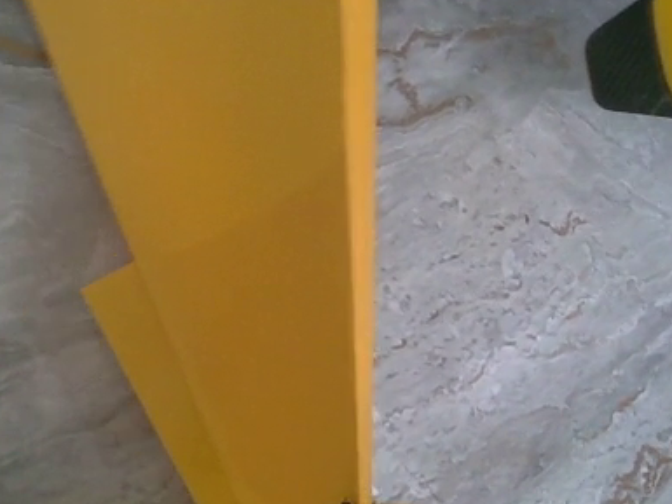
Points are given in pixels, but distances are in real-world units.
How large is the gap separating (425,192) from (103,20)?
0.235 feet

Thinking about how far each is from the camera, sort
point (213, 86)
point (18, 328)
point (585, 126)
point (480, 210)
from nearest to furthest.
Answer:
point (18, 328) → point (213, 86) → point (480, 210) → point (585, 126)

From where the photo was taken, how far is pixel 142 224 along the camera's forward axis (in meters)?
0.117

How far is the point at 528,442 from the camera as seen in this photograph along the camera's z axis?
0.151m

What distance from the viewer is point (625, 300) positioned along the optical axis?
0.579 ft

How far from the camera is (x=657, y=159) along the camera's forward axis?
0.638 feet

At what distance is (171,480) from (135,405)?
14 millimetres

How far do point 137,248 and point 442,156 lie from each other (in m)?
0.072

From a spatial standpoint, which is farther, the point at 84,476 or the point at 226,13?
the point at 226,13

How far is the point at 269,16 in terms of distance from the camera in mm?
132

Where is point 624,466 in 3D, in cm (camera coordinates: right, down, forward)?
(7.1, 5.3, 16.5)

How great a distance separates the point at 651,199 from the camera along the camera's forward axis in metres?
0.190

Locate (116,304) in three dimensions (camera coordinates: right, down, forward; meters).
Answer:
(-0.036, 0.009, 0.113)

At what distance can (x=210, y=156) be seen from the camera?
4.87 inches

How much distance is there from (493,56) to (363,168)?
0.177 feet

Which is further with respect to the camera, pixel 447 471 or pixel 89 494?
pixel 447 471

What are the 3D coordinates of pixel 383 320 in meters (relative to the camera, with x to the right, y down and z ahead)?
(0.010, 0.014, 0.138)

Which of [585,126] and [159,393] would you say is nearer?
[159,393]

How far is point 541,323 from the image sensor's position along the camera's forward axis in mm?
160

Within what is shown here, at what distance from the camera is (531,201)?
16.6cm

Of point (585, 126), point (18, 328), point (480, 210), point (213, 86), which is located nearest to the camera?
point (18, 328)
